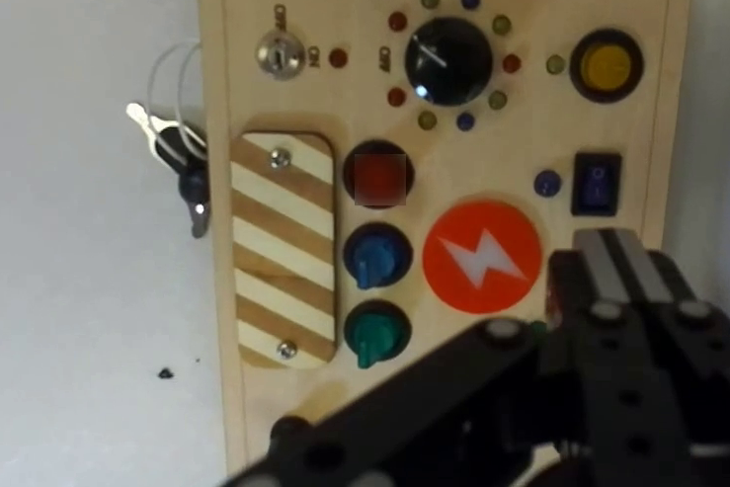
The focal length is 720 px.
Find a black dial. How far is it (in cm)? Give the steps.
Pixel: (448, 62)
Edges: (448, 17), (448, 106)
Size in pixels = 106 − 17 = 89 px
Actual size ≈ 2.6 cm
Depth = focal length × actual size / size in pixels = 720 × 2.6 / 89 = 21.0 cm
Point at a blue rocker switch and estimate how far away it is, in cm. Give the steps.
Pixel: (596, 185)
Edges: (594, 216), (598, 153)
Size in pixels = √((598 − 594)² + (216 − 153)²) = 63 px
Actual size ≈ 2.1 cm
Depth = focal length × actual size / size in pixels = 720 × 2.1 / 63 = 24.0 cm
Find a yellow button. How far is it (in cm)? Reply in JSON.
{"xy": [608, 68], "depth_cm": 22.5}
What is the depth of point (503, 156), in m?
0.23
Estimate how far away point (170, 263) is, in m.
0.27
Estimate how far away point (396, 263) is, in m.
0.24
